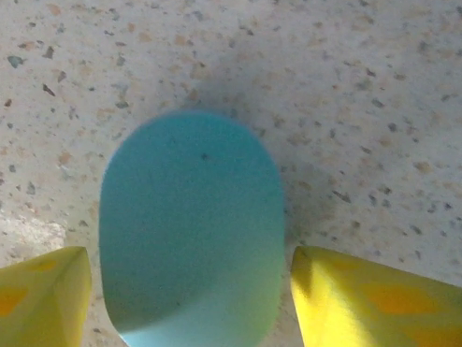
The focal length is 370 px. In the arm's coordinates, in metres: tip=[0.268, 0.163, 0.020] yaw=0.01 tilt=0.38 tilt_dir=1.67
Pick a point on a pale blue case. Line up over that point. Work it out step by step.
Pale blue case: pixel (192, 221)
Going straight down, the gripper lands at: (190, 266)
Offset right in the picture ≈ 0.001 m
Offset up in the picture ≈ 0.017 m
Picture right, in the arm's axes = (cos(yaw), sin(yaw)) = (cos(0.01), sin(0.01)) = (1.000, 0.010)
Picture up, in the arm's axes = (-sin(yaw), cos(yaw)) = (-0.010, 1.000)
Move = offset right × picture right + offset up × picture up = 0.001 × (1.000, 0.010) + 0.017 × (-0.010, 1.000) = (0.001, 0.017) m
New position = tip + move = (0.268, 0.163) + (0.001, 0.017) = (0.269, 0.180) m
Length of the move = √(0.001² + 0.017²) = 0.017 m
Lined up already (within 0.02 m)? 0.017 < 0.02, so yes
